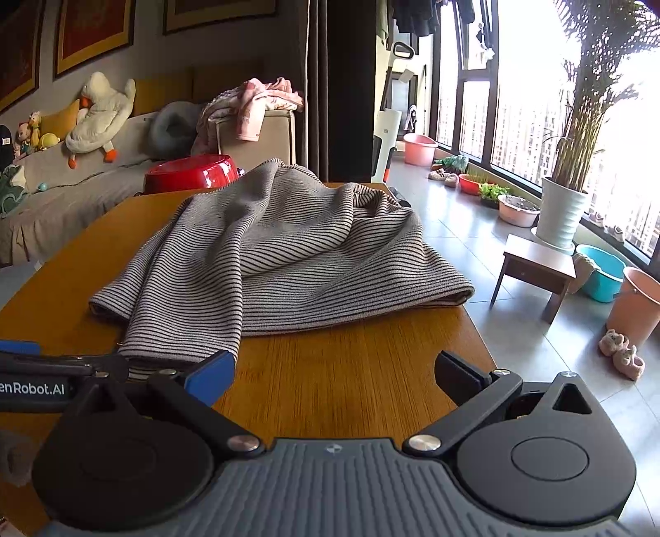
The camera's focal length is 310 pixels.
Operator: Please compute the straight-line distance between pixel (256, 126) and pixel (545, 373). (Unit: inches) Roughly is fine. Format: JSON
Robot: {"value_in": 48}
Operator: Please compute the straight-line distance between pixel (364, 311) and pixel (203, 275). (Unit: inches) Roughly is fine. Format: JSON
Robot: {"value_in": 5}
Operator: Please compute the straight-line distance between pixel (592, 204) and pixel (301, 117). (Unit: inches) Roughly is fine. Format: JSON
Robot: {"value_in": 70}
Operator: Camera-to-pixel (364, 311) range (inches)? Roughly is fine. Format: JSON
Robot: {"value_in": 9}
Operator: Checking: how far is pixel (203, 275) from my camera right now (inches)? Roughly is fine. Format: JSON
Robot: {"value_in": 9}
